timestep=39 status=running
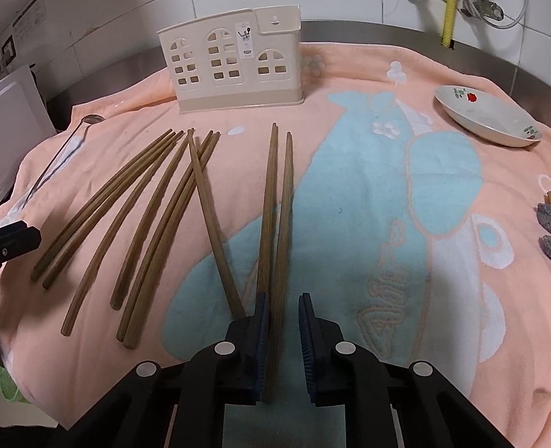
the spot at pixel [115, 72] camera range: 39 cm
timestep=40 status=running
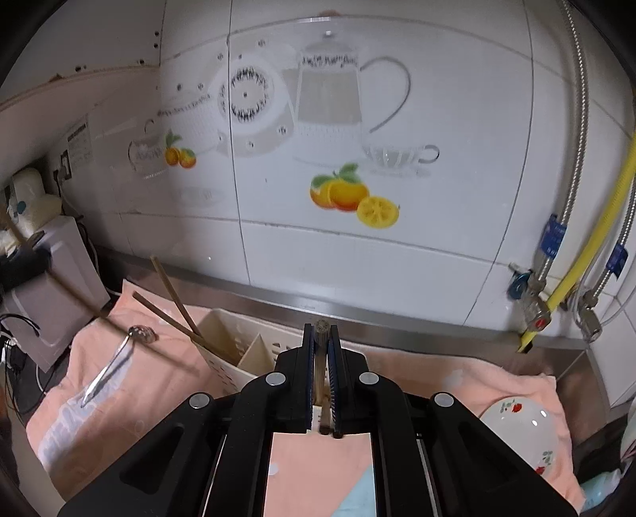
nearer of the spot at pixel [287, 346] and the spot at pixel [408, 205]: the spot at pixel [408, 205]
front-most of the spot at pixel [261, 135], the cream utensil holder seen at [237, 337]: the spot at pixel [261, 135]
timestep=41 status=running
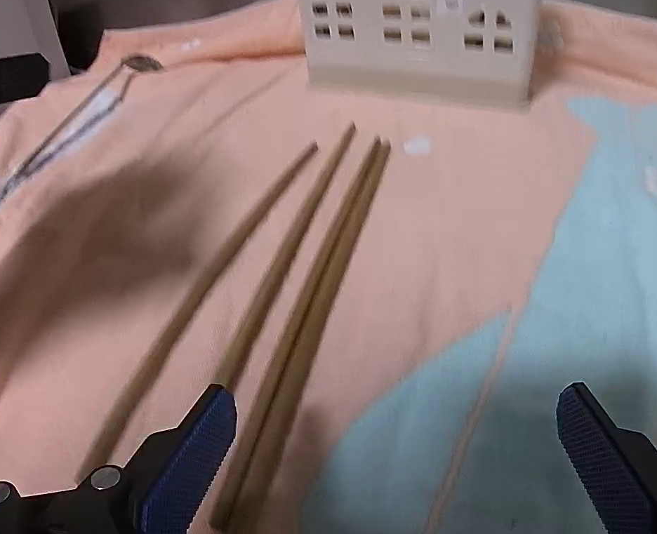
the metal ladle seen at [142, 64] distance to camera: 41 cm
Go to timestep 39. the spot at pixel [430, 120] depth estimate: 28 cm
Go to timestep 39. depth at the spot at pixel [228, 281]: 15 cm
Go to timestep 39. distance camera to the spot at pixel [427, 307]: 12 cm
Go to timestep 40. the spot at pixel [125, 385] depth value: 31 cm
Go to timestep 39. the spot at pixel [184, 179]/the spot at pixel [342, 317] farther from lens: the spot at pixel [184, 179]
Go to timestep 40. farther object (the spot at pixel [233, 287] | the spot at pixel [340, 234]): the spot at pixel [233, 287]
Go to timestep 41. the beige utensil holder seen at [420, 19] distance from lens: 27 cm
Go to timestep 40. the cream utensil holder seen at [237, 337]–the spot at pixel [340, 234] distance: 19 cm
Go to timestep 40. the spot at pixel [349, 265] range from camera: 30 cm
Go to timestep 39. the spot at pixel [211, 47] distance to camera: 27 cm
